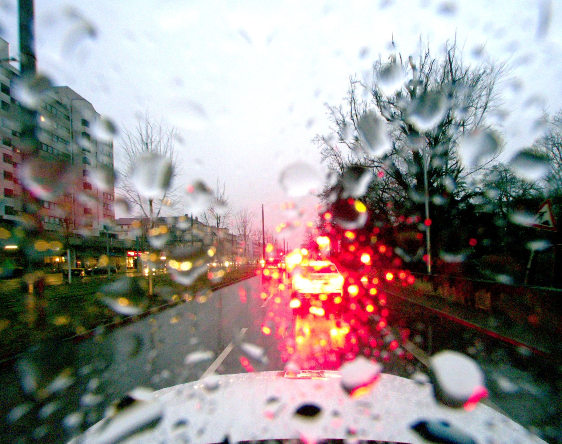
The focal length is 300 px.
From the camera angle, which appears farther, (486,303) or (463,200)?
(463,200)

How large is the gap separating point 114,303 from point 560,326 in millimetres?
12008

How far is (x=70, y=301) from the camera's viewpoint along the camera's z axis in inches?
411

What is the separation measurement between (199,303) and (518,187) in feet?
32.2

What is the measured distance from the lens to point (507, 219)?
705cm

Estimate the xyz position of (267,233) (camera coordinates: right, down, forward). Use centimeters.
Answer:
(-208, 207, 5224)

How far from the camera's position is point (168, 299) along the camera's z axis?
10687 mm

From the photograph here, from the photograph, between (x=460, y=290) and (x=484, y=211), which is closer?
(x=484, y=211)

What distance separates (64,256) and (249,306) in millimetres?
46782

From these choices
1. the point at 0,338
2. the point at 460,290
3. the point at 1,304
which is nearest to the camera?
the point at 0,338

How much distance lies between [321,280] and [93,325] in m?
6.26

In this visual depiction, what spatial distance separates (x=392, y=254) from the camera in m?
20.6

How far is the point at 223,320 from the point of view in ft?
24.6

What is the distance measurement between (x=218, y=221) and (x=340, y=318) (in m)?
14.0

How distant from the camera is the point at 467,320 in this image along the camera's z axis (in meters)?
6.38

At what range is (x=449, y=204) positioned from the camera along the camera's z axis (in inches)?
565

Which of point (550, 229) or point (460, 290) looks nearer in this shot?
point (550, 229)

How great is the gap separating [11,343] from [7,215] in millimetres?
59763

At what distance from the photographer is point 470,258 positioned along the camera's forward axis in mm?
12236

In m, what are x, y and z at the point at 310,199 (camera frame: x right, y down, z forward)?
(6.28, -4.43, 63.03)

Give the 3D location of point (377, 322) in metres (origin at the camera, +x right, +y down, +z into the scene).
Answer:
(2.31, 2.35, 6.77)

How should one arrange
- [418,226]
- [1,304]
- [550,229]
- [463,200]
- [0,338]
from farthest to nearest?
[418,226]
[463,200]
[1,304]
[550,229]
[0,338]

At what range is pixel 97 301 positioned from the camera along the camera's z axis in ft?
35.5
